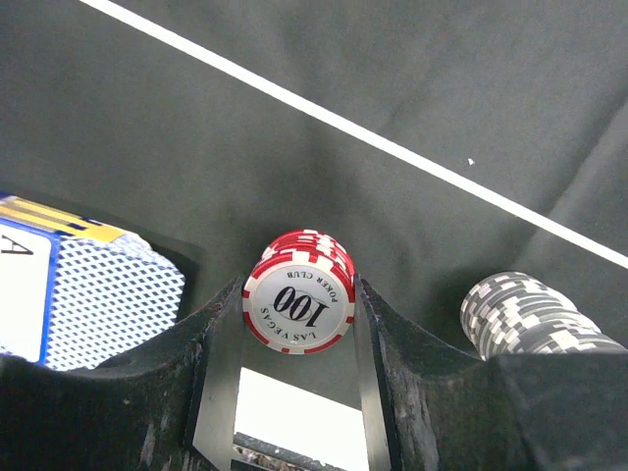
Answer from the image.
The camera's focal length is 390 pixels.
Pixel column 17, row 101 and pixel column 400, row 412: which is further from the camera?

pixel column 17, row 101

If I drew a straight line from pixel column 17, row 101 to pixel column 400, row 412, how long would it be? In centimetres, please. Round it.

17

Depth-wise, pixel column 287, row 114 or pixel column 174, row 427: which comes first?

pixel column 174, row 427

